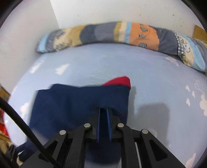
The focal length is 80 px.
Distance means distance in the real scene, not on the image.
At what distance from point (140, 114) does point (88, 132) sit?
155mm

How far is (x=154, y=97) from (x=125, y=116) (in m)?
0.132

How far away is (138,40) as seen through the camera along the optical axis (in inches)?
13.45

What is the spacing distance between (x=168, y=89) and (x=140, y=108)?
139 mm

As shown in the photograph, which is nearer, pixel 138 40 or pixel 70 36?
pixel 138 40

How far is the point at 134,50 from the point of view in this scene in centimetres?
36.4

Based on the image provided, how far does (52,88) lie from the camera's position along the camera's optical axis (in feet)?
0.616

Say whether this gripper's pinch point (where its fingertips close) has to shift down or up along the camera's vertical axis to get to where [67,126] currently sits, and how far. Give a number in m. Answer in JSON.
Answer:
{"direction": "down", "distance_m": 0.037}

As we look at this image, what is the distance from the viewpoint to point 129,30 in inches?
13.03

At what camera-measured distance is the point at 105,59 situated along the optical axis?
344 millimetres

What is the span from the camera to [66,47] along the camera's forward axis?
20.67 inches

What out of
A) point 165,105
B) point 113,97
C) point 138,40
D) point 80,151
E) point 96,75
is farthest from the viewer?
point 138,40

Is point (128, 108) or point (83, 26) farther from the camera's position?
point (83, 26)

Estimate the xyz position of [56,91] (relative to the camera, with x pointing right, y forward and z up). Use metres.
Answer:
(-0.114, 0.177, -0.008)

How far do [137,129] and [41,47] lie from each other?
943 millimetres

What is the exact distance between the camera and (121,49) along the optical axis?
38.3 cm

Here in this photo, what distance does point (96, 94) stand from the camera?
0.159 meters

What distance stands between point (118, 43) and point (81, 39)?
24.2cm

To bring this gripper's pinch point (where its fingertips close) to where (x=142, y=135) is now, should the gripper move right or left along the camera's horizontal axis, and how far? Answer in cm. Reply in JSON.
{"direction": "right", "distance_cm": 3.8}

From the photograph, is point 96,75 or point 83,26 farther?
point 83,26

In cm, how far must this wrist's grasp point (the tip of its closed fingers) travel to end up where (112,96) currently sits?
3.5

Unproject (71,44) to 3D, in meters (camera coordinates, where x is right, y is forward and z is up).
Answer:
(-0.225, 0.494, 0.331)

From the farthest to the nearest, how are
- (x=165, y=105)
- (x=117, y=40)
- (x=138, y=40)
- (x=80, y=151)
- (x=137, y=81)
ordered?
(x=117, y=40)
(x=138, y=40)
(x=137, y=81)
(x=165, y=105)
(x=80, y=151)

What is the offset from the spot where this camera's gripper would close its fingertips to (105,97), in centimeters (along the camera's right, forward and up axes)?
(0.5, 2.1, 1.9)

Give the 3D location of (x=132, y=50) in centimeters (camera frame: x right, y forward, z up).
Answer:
(16.5, 36.8, 20.6)

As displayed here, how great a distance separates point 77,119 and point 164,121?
0.219 meters

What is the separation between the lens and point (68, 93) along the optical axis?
16.9 cm
